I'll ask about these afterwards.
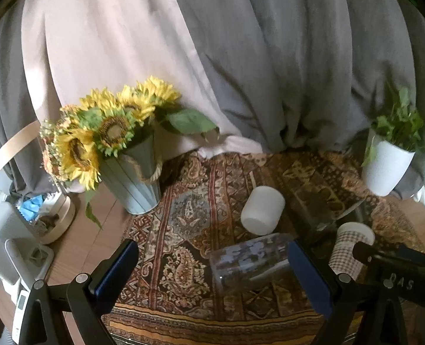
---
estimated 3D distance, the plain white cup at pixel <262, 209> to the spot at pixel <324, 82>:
29.3 centimetres.
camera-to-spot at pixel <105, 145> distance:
21.2 centimetres.
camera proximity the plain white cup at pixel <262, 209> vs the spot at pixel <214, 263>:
The spot at pixel <214, 263>.
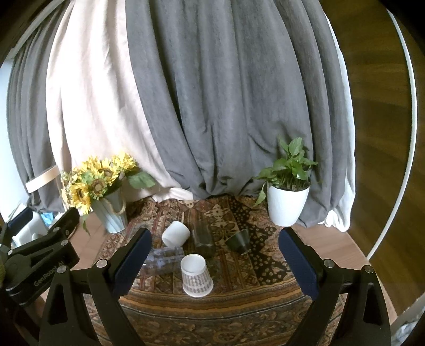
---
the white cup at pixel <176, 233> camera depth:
44.3 centimetres.
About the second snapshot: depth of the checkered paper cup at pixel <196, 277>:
28.8 centimetres.
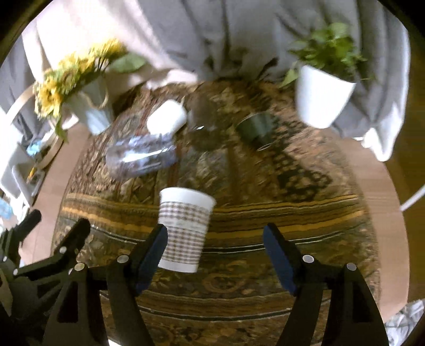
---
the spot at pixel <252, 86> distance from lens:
42.6 centimetres.
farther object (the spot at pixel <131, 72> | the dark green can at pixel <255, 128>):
The spot at pixel <131, 72>.
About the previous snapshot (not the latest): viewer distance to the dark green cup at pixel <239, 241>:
40.7 centimetres.
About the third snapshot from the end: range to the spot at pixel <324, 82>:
29.1 centimetres.
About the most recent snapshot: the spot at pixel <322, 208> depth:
22.7 centimetres.
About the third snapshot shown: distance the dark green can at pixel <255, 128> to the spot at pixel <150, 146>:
17.8 centimetres.
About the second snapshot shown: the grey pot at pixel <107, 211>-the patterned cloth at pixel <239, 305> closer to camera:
The patterned cloth.
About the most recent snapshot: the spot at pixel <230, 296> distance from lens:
17.6 centimetres.
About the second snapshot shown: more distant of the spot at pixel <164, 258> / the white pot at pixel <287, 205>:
The white pot at pixel <287, 205>.
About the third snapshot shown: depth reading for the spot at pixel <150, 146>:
24.7 centimetres.
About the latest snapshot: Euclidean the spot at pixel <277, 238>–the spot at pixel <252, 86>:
47.5 centimetres.
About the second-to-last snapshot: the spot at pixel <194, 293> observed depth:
30.5 centimetres.
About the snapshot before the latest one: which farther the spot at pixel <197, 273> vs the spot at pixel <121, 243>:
The spot at pixel <121, 243>.
